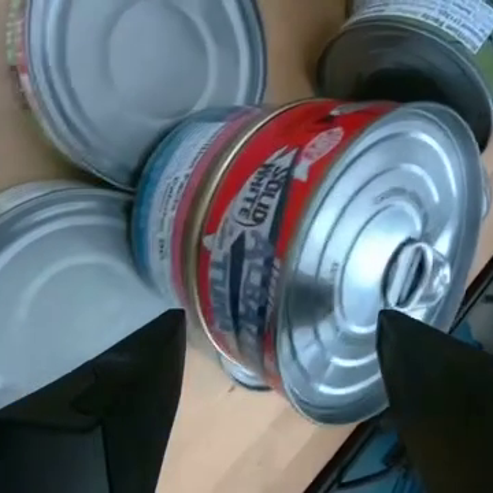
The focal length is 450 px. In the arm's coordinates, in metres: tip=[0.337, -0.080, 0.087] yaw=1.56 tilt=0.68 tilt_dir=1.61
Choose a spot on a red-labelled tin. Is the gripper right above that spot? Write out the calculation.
Red-labelled tin: pixel (336, 247)
Going straight down, the gripper lands at: (269, 327)
Error right in the image ≈ 0.015 m
Error up in the image ≈ 0.019 m
Image right, in the arm's axes = (cos(yaw), sin(yaw)) = (cos(1.56), sin(1.56)) = (0.011, 1.000)
Image up, in the arm's axes = (-sin(yaw), cos(yaw)) = (-1.000, 0.011)
Move = error right * image right + error up * image up = 0.015 * (0.011, 1.000) + 0.019 * (-1.000, 0.011) = (-0.019, 0.015) m
Goal = tip + move = (0.337, -0.080) + (-0.019, 0.015) = (0.318, -0.065) m
Length of the move = sqrt((-0.019)^2 + 0.015^2) = 0.024 m
Lined up (within 0.02 m)? 0.024 >= 0.02, so no
